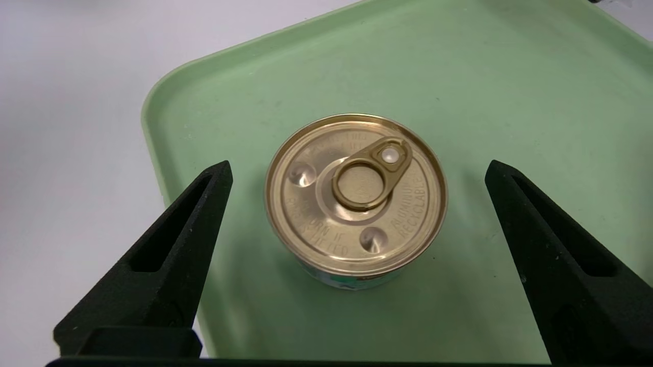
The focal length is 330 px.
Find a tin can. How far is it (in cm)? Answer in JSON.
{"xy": [357, 184], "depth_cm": 12.3}
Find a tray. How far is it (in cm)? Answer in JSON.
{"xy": [513, 78], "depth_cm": 19.0}
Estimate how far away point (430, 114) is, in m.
0.180
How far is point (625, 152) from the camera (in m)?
0.163
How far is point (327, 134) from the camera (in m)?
0.132
